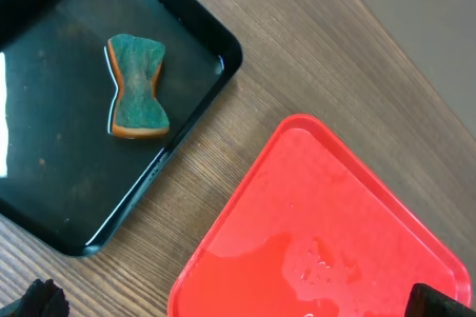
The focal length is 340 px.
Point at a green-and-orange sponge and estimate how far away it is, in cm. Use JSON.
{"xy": [136, 85], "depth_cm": 31.5}
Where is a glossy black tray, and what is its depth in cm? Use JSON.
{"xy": [24, 129], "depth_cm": 29.8}
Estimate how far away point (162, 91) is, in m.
0.354
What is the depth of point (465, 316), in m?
0.072
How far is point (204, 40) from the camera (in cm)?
37.6
